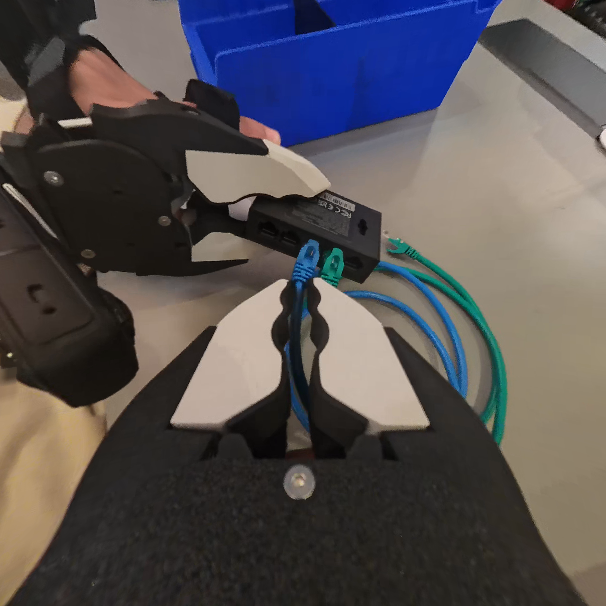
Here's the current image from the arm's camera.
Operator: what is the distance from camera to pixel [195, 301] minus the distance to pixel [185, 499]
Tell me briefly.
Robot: Around 18.7 cm deeper.
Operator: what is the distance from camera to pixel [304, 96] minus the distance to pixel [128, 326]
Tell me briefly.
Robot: Around 17.1 cm deeper.
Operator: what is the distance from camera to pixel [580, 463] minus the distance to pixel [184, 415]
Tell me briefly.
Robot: Around 11.7 cm deeper.
